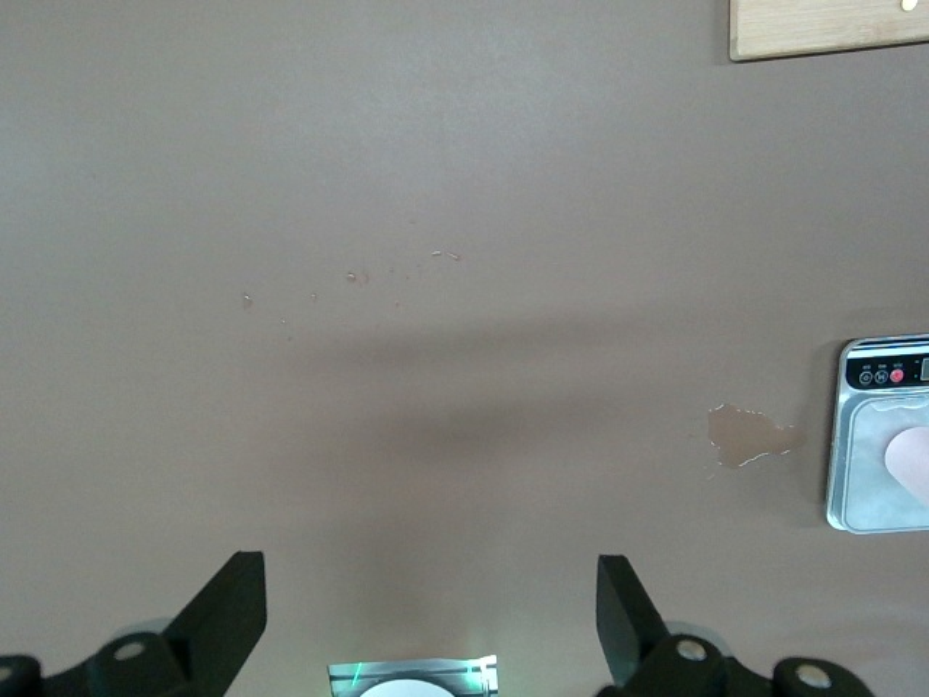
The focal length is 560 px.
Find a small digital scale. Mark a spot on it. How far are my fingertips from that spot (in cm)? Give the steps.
Where the fingertips would meet: at (433, 567), depth: about 16.4 cm
Small digital scale: at (878, 463), depth: about 53.9 cm
Forward = object depth - fingertip depth = 53.9 - 16.4 = 37.5 cm
Right of the fingertips: about 40.7 cm
Down from the fingertips: about 4.3 cm
Straight-line distance = sqrt(forward^2 + right^2 + down^2) = sqrt(37.5^2 + 40.7^2 + 4.3^2) = 55.5 cm
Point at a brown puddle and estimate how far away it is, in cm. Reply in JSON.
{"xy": [743, 436], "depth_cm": 56.4}
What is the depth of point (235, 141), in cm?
49.2
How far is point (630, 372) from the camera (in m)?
0.55
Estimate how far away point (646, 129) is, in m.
0.49
